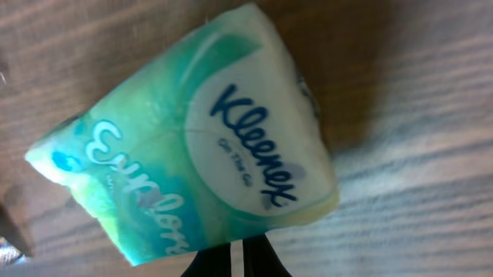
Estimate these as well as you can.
Edge to edge, the teal packet spans 3 inches.
